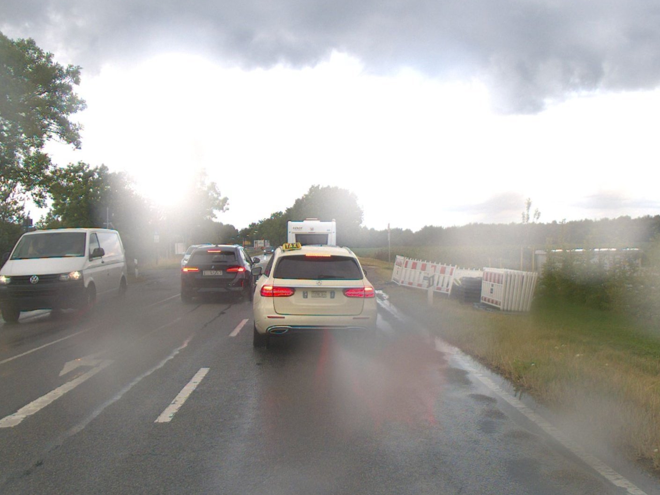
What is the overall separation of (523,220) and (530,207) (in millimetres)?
682

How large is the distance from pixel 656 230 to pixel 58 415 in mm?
13594

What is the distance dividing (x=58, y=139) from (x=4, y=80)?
508 cm

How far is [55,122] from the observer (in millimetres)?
34971

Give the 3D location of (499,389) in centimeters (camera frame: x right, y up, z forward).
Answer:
(182, -145, 817)

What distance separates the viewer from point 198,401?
740cm

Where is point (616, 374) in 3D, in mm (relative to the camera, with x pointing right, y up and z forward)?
(3359, -1419, 8916)

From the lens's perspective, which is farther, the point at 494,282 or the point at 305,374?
the point at 494,282

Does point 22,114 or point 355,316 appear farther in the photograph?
point 22,114

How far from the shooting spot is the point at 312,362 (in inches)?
402

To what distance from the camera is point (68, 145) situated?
3766 cm

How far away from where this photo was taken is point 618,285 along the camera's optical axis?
717 inches

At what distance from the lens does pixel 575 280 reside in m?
20.2

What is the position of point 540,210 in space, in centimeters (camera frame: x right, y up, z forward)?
(954, 162, 3447)

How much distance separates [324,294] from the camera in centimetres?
1051

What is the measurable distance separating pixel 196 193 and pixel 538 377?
7209cm

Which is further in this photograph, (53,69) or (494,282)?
(53,69)

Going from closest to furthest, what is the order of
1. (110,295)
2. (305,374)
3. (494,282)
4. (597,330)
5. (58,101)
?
(305,374), (597,330), (110,295), (494,282), (58,101)

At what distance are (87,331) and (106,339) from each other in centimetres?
143

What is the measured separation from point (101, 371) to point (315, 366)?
2.73 metres

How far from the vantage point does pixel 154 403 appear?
7342 mm

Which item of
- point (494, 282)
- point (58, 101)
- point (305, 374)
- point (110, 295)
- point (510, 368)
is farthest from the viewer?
point (58, 101)

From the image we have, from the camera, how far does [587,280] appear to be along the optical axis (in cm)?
1986
